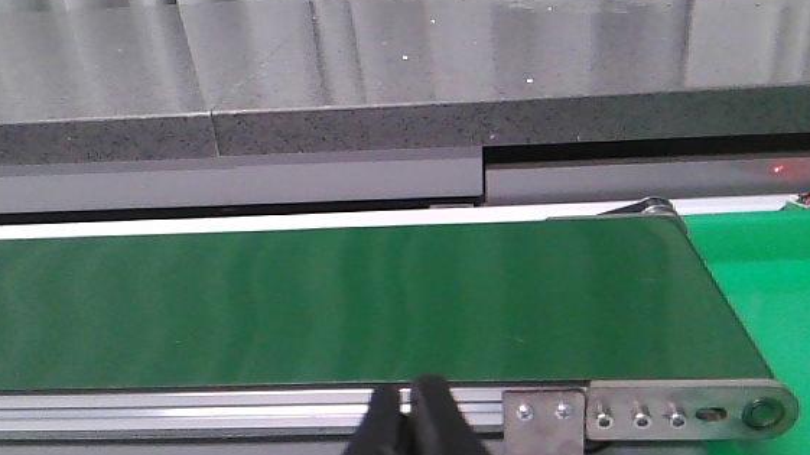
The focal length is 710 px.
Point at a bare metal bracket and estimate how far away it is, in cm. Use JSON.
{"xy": [543, 419], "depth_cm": 29.7}
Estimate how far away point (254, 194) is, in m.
0.628
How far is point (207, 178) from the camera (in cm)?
62.2
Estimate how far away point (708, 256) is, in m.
0.496
